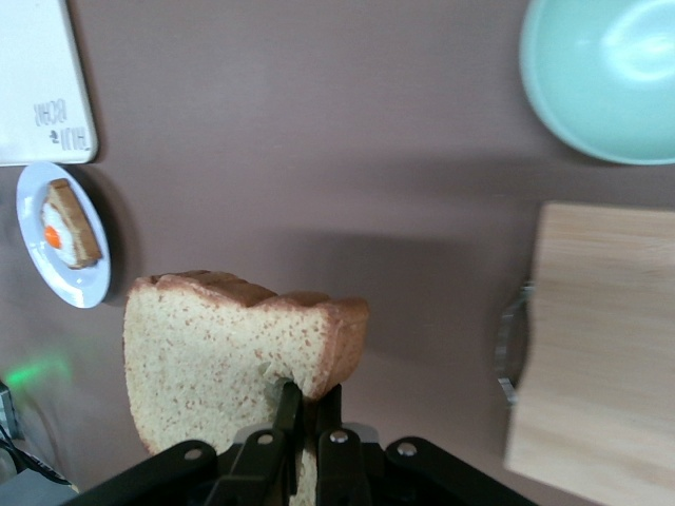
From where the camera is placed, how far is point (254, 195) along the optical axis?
0.43 metres

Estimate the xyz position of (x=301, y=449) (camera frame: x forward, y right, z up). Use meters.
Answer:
(0.142, -0.014, -0.068)

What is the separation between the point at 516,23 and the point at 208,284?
0.866 ft

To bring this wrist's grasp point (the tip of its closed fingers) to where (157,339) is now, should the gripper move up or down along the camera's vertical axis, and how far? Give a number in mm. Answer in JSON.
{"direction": "up", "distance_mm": 20}

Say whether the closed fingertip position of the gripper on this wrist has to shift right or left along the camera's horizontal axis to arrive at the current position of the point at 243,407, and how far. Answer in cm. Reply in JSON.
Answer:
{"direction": "left", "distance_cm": 2.8}

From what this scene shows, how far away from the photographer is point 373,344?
405 mm

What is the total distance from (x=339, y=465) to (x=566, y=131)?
228mm

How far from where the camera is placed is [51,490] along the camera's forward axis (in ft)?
3.14

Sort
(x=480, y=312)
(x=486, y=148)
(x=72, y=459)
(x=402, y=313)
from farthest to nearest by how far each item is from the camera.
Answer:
(x=72, y=459) > (x=402, y=313) > (x=480, y=312) > (x=486, y=148)

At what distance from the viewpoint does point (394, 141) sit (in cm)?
33.8

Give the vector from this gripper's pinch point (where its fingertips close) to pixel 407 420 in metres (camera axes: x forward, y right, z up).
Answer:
(0.245, 0.079, -0.107)

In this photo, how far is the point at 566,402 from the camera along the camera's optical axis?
315 millimetres

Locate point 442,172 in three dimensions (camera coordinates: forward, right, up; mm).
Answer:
(326, 82, 66)

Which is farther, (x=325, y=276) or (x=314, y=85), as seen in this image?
(x=325, y=276)

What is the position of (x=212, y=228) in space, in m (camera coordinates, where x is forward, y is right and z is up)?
(0.473, -0.148, 0.031)

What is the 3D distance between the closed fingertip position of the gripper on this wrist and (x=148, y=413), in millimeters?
93

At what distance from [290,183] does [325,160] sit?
1.85 inches

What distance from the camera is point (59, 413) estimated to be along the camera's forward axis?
0.86 metres

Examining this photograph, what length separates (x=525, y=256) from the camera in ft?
1.02

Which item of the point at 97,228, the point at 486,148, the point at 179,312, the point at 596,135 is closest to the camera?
the point at 179,312

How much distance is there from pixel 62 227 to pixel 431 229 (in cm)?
49.7

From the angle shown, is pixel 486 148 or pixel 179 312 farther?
pixel 486 148

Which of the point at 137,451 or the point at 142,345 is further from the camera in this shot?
the point at 137,451

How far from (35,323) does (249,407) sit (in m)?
0.85

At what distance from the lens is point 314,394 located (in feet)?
0.47

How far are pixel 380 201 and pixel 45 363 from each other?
829mm

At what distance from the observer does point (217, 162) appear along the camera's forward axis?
44.0 cm
